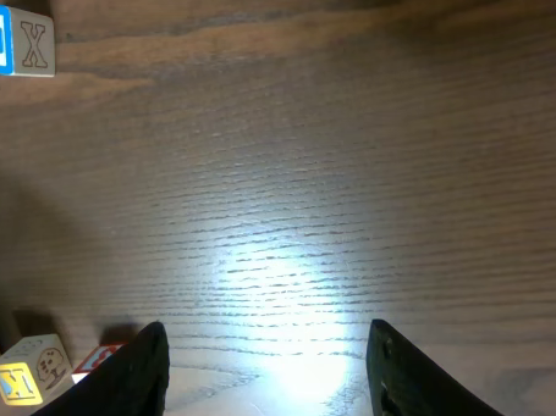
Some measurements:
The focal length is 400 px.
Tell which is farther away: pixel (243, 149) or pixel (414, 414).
Pixel (243, 149).

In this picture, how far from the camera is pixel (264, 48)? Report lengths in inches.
7.5 inches.

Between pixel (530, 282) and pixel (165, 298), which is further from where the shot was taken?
Pixel (165, 298).

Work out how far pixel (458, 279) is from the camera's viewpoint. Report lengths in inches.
8.3 inches.

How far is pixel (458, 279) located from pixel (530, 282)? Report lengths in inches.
1.4 inches.

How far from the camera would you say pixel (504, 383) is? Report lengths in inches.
8.8 inches.

